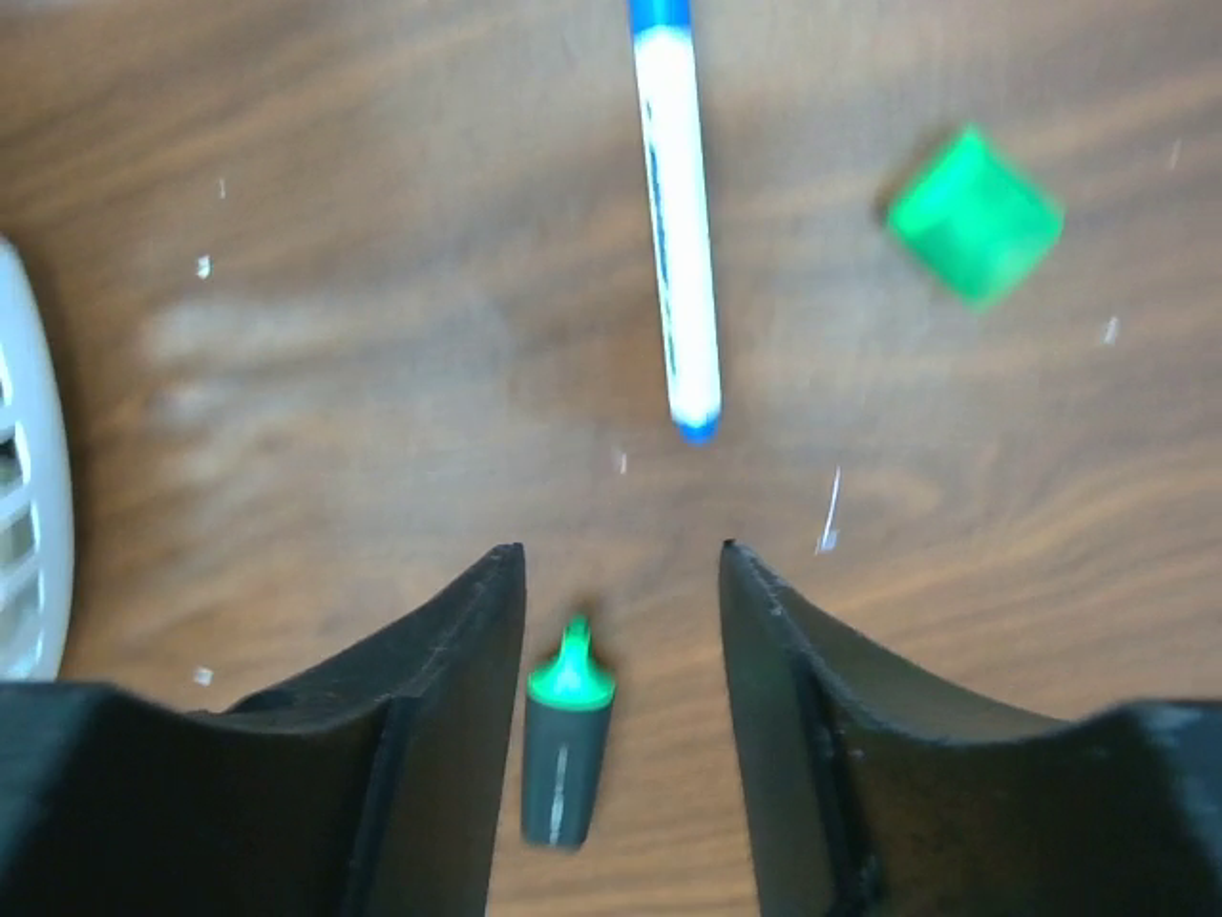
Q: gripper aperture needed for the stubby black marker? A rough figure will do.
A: Around 1 inch across.
